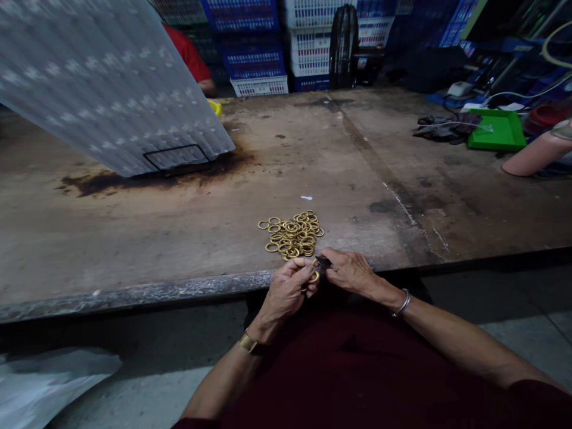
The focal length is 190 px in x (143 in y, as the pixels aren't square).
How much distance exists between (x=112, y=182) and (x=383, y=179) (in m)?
0.850

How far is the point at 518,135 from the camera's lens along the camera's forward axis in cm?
53.3

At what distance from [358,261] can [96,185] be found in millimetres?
842

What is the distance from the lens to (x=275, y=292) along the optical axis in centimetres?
28.4

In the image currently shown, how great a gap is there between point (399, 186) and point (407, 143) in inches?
10.74

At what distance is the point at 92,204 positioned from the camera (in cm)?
62.2

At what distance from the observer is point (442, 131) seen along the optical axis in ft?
1.884

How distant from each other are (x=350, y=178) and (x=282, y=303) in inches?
17.93

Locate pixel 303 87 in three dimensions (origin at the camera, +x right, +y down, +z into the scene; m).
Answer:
(0.192, -1.764, 1.995)

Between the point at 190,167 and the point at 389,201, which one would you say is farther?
the point at 190,167

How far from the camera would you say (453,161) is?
53.0 cm

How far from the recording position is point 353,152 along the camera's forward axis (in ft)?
2.026

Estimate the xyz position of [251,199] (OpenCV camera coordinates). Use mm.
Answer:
(-90, -54, 535)

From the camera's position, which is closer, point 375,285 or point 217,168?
point 375,285

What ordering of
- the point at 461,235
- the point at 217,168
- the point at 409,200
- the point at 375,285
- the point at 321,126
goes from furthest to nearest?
1. the point at 321,126
2. the point at 217,168
3. the point at 409,200
4. the point at 461,235
5. the point at 375,285

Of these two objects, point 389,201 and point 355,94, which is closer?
point 389,201

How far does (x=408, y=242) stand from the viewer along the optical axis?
0.390 meters

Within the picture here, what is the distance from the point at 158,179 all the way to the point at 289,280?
0.616 m

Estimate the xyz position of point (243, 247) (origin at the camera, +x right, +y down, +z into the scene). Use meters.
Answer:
(-0.094, 0.098, 0.445)

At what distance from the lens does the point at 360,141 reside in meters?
0.651

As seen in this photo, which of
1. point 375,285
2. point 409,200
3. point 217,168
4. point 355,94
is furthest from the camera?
point 355,94

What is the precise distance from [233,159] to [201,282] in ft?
1.652

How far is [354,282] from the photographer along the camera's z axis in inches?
11.07
